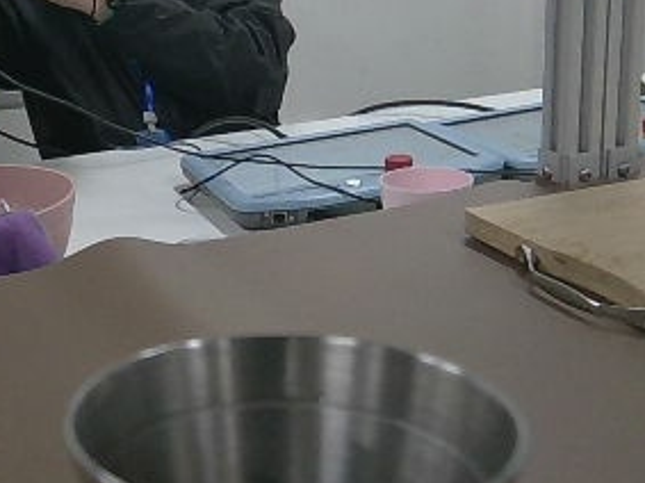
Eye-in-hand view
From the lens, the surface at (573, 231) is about 63.8 cm away.
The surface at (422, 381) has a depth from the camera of 11.8 cm.
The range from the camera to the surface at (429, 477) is 11.6 cm.
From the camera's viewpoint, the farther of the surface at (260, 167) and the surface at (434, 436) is the surface at (260, 167).
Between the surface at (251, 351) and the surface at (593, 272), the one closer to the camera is the surface at (251, 351).
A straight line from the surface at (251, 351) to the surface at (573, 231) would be 53.6 cm long.
